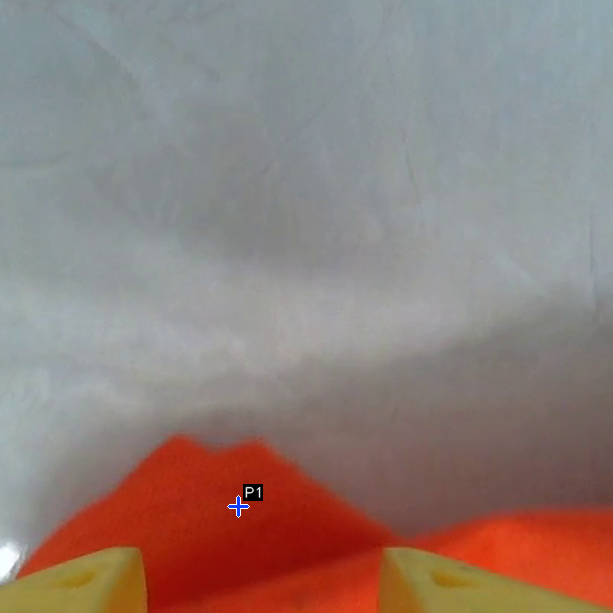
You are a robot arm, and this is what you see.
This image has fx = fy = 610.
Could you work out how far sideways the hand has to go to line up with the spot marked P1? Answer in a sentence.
The lateral move that lines the hand up with the spot marked P1 is 0.005 meters to the left.

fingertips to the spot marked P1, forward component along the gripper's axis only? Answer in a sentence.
The spot marked P1 lies ahead of the gripper tips, along the gripper axis, by 0.045 meters.

